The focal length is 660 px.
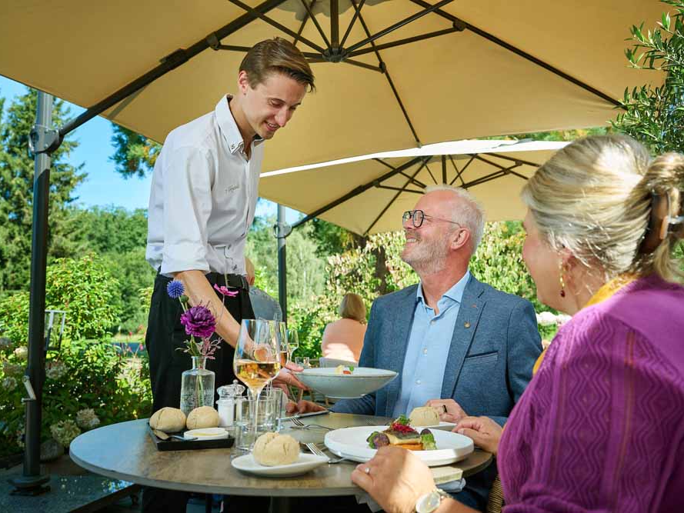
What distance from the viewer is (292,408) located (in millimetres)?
2221

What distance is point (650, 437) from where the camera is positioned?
97 centimetres

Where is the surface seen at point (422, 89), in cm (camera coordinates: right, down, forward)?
(57, -119, 466)

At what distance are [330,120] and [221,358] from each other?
2885 millimetres

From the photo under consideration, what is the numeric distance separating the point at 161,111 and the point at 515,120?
98.4 inches

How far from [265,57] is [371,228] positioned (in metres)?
5.61

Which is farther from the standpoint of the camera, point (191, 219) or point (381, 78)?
point (381, 78)

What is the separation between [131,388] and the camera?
579cm

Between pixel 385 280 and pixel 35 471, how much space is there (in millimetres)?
8247

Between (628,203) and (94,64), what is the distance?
3235 mm

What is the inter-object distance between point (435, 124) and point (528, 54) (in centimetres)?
109

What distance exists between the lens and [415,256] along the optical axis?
2.95 metres

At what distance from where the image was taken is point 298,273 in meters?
17.2

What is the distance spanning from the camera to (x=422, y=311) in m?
2.84

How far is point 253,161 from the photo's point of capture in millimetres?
2808

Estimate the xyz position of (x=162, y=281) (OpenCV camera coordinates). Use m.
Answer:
(-0.65, 0.09, 2.39)

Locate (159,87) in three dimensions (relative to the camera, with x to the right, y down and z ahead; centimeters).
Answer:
(-112, -104, 408)

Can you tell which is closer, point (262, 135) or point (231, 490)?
point (231, 490)

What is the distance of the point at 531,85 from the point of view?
4360mm

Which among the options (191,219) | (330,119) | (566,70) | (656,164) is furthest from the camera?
(330,119)

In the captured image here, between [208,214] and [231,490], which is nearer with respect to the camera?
[231,490]

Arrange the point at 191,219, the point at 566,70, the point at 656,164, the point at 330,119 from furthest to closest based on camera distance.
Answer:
1. the point at 330,119
2. the point at 566,70
3. the point at 191,219
4. the point at 656,164

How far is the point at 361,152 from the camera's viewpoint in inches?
212
